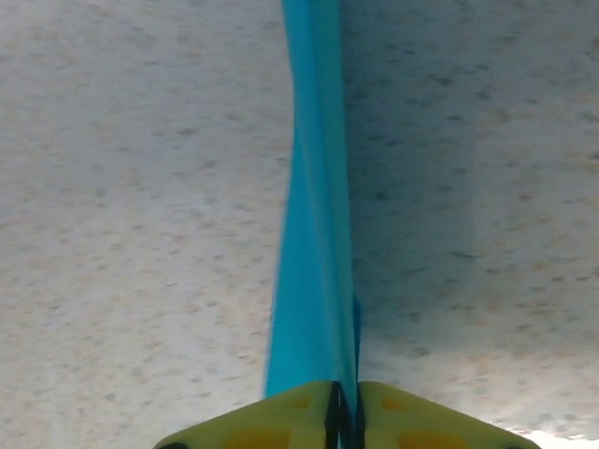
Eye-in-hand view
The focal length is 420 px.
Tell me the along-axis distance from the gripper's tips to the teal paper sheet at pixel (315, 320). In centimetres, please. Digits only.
5.9
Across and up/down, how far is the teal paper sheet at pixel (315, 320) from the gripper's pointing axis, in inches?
0.5 left and 0.9 down
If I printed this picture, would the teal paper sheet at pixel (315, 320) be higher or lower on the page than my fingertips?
higher
